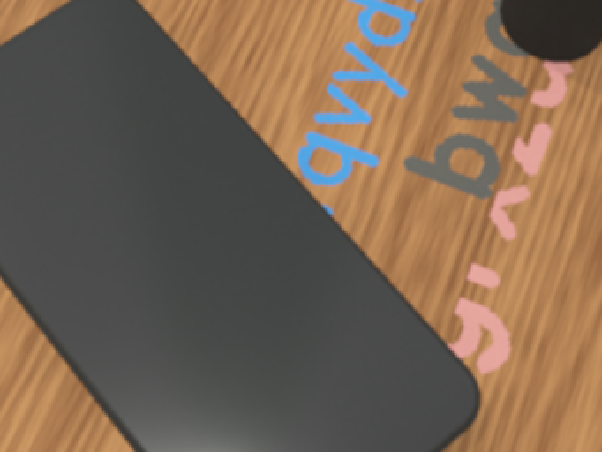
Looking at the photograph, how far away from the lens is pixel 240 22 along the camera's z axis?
0.826 ft

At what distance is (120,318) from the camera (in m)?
0.211

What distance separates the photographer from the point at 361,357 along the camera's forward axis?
0.697ft

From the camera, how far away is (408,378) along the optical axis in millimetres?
211

